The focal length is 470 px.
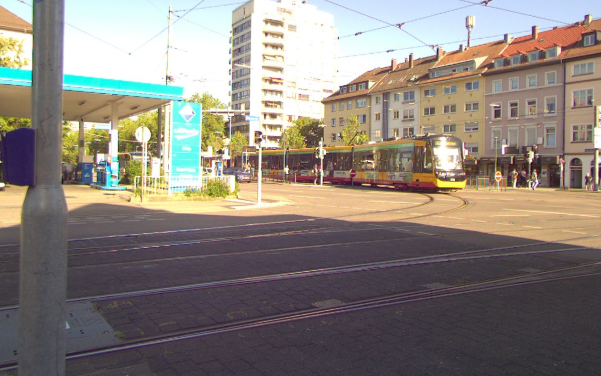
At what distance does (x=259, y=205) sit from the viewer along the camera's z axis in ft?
54.5

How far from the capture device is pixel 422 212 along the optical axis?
1497 cm

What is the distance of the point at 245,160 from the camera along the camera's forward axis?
53.6 meters

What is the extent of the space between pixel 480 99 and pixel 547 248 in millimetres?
62000

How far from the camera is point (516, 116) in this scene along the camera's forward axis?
62318 mm

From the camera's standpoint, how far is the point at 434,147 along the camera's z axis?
2936 cm

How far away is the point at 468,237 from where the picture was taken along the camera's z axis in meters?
9.61

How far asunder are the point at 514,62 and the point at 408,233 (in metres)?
59.4

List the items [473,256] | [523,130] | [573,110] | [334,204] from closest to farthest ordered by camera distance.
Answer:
[473,256], [334,204], [573,110], [523,130]

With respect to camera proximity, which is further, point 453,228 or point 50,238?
point 453,228

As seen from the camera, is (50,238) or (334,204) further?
(334,204)

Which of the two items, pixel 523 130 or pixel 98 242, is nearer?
pixel 98 242

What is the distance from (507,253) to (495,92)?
62.0m

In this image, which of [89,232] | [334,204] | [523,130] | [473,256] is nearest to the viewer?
[473,256]

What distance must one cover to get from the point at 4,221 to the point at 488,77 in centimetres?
6482

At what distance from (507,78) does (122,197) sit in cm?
5828

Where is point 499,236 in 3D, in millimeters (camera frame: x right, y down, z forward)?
(3898, 900, 9861)

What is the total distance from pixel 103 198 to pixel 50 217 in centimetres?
466

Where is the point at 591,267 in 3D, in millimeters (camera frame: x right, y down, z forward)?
(4075, 1061, 7215)

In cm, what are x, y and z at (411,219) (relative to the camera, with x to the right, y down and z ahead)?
(285, 77, 1273)

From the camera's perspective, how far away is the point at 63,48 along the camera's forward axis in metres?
1.53

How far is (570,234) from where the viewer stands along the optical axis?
35.2ft

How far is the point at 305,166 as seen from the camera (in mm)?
46115
